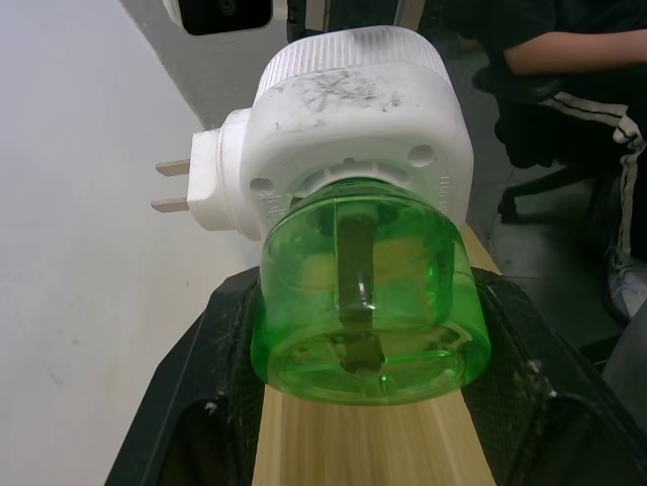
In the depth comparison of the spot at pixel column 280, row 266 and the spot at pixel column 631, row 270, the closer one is the spot at pixel column 280, row 266.
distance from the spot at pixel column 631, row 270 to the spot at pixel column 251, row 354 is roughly 116.3 centimeters
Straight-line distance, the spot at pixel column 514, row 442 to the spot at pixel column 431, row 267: 3.1 centimeters.
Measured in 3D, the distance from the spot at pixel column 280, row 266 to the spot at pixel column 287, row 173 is 2.4 centimeters.
